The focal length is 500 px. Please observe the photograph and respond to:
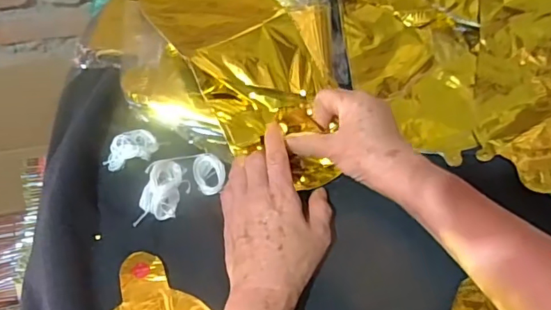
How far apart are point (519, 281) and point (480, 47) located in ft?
1.060

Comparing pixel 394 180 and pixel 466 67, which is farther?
pixel 466 67

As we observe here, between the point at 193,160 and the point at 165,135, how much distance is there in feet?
0.157

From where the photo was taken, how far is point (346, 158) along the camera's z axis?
0.440 meters

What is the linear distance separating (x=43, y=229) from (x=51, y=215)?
14mm

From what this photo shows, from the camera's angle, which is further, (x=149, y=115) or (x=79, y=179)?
(x=149, y=115)

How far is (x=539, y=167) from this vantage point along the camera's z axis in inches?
18.81

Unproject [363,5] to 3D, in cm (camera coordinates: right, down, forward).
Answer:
(10.0, -17.1, 60.6)

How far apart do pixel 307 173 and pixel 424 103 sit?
0.149 m

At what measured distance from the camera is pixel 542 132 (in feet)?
1.603

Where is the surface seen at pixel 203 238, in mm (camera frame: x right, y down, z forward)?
(-70, 81, 473)

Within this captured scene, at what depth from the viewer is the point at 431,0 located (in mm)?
612

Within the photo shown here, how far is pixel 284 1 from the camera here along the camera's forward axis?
23.46 inches

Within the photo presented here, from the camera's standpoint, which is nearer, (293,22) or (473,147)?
(473,147)

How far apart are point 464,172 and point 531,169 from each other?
0.187 ft

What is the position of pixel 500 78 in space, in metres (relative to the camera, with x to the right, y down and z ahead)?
(0.239, -0.080, 0.561)

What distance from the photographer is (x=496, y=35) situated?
1.906ft

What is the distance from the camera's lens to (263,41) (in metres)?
0.545

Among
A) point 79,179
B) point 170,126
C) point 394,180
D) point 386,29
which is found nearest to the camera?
point 394,180

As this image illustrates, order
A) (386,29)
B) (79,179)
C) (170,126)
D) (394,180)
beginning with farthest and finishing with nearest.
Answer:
(386,29) > (170,126) > (79,179) > (394,180)

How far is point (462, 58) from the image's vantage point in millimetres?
585

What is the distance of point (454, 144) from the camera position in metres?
0.517

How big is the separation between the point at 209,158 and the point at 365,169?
16.4 cm
